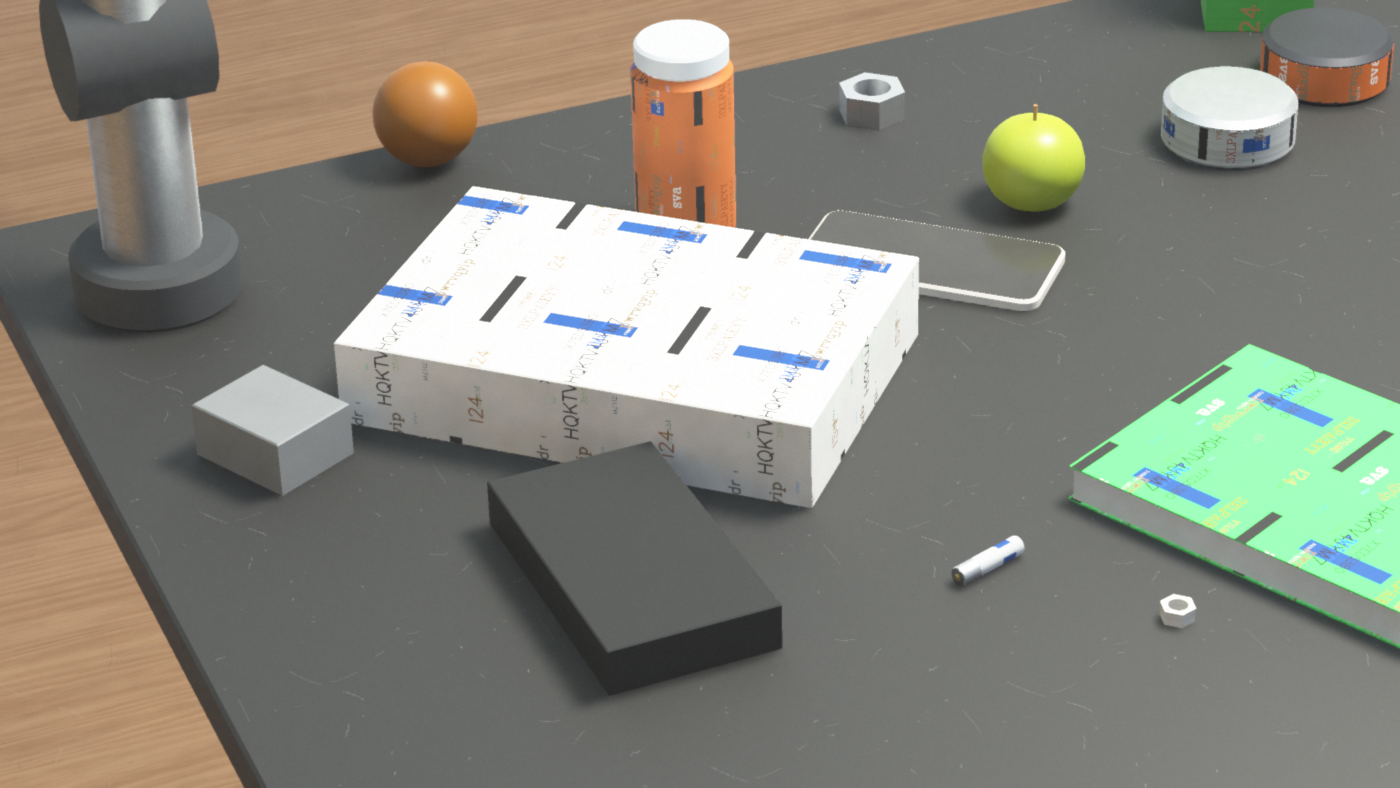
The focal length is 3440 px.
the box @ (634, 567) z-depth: 1.76 meters
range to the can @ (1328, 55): 2.23 meters
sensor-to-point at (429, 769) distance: 1.67 meters
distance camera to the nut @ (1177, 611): 1.75 meters
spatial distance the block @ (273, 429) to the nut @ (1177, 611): 0.50 meters
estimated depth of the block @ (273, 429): 1.87 meters
